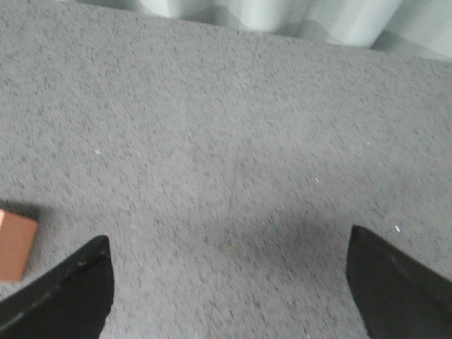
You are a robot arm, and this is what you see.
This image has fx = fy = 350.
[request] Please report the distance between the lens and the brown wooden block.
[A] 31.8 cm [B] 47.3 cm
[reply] A
